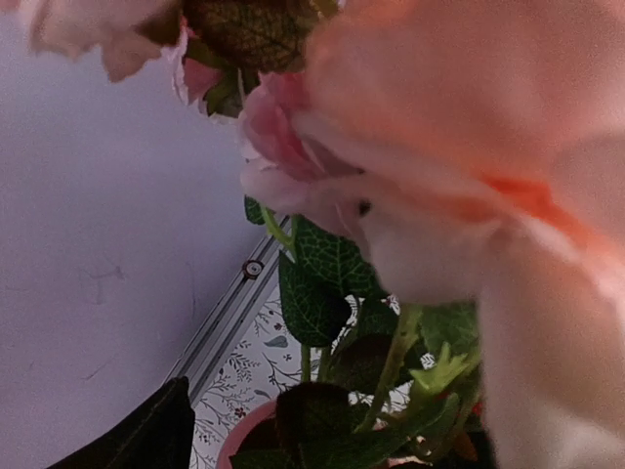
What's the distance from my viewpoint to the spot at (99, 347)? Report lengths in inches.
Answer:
10.0 inches
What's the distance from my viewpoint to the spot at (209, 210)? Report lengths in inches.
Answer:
14.7 inches
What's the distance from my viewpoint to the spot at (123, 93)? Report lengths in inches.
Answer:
7.4 inches
